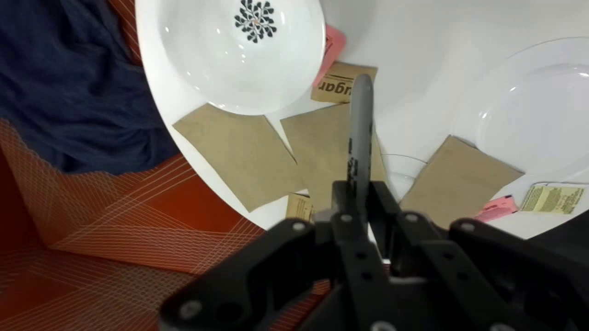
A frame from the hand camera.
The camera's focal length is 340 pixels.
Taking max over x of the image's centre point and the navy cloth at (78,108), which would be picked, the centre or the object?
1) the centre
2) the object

1)

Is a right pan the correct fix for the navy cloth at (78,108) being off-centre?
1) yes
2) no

2)

